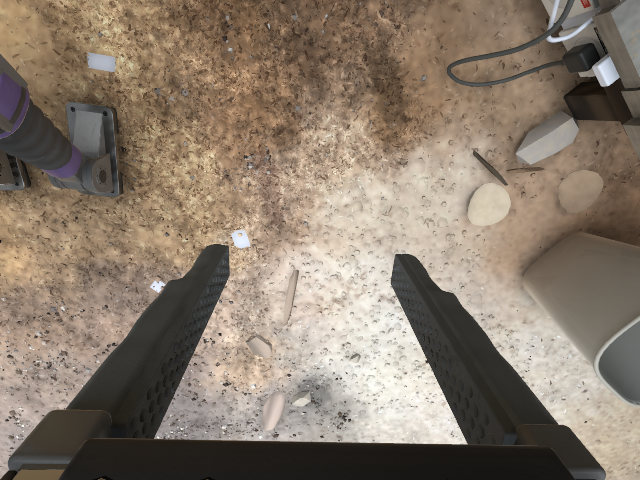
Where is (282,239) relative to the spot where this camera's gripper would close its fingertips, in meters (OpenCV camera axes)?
(-0.081, -0.013, 0.598)

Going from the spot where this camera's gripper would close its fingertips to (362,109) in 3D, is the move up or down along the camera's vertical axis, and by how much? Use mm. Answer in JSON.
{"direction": "up", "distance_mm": 273}

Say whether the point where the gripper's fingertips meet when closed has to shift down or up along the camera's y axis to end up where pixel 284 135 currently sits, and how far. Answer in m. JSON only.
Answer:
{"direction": "up", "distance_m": 0.225}

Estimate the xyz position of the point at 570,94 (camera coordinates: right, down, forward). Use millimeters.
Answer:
(491, -285, 659)

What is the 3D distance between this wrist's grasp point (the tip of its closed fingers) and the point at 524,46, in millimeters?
510

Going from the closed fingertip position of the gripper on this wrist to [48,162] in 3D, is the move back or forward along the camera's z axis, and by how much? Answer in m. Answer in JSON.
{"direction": "forward", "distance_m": 0.351}

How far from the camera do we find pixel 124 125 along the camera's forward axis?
66.3cm

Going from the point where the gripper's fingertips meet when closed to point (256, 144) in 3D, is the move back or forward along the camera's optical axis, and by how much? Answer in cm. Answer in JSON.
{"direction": "forward", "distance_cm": 51.6}

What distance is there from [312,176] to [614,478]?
1.41 meters

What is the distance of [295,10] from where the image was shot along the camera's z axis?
60.2cm

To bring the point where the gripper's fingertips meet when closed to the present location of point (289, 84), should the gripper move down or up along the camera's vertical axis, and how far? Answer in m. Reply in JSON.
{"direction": "up", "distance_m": 0.313}

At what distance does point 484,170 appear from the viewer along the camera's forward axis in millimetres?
720

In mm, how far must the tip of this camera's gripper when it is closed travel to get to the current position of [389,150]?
586

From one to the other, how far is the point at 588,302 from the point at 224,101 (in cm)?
78.8

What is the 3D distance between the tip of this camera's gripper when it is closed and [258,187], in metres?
0.58

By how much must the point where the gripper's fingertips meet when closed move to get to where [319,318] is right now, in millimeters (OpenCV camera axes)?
(3, 185, 678)

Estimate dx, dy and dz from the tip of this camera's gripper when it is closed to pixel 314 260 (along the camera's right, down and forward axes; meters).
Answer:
(-0.009, 0.036, 0.620)

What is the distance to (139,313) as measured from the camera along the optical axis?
816 millimetres

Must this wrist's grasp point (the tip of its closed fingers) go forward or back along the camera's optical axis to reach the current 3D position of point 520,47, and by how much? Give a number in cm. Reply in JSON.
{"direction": "forward", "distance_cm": 31.1}

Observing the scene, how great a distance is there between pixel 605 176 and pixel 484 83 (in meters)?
0.37
